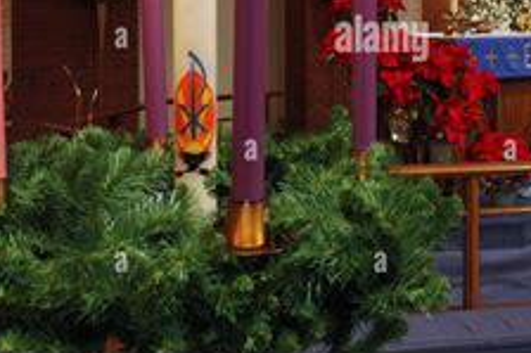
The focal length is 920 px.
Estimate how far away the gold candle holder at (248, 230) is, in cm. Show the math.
Edges: (245, 201), (245, 253)
Real size ≈ 6.5 cm
Size in pixels = 253 - 201 = 52 px
Depth = focal length × real size / size in pixels = 920 × 6.5 / 52 = 115.0 cm
